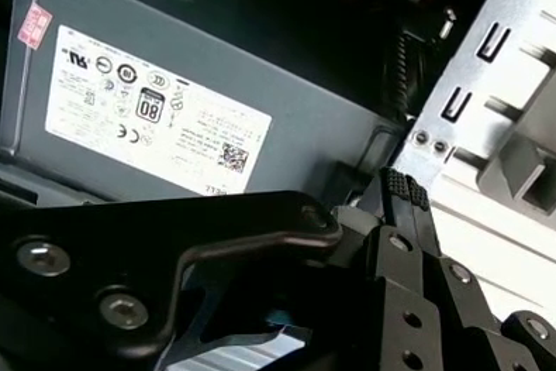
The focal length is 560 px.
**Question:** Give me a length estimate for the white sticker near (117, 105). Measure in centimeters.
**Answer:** 7.7

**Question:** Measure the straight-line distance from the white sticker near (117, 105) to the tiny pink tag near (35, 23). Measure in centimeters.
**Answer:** 3.6

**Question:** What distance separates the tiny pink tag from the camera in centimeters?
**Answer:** 18.7

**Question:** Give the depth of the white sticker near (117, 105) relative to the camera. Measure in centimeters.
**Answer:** 20.2

